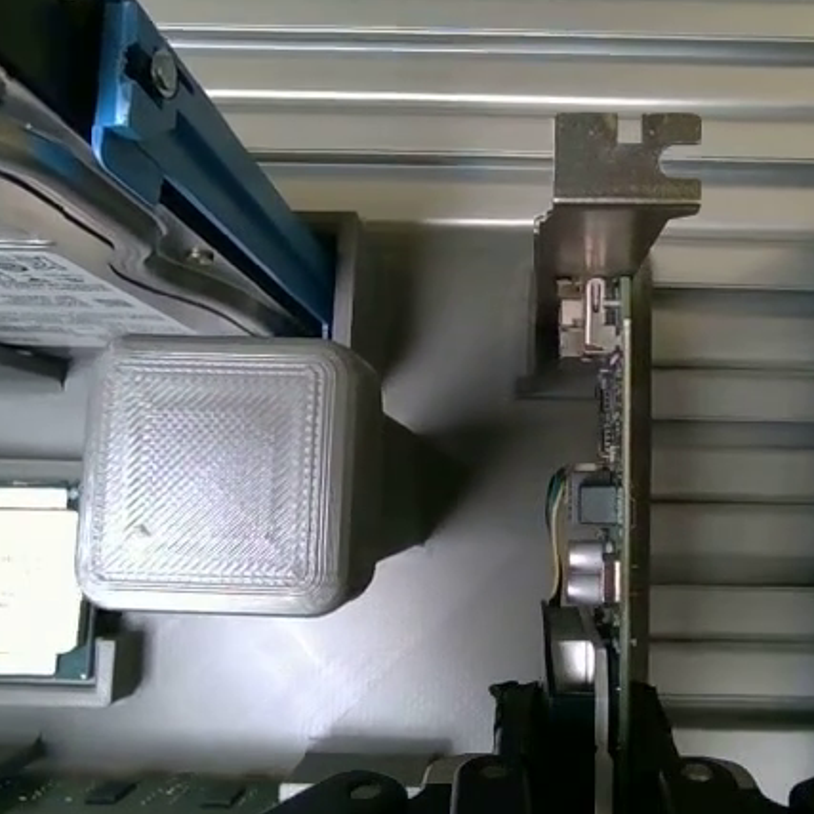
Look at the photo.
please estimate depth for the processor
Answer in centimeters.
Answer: 19.6 cm
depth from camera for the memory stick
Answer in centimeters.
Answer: 19.2 cm
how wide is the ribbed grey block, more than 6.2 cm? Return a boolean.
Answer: False
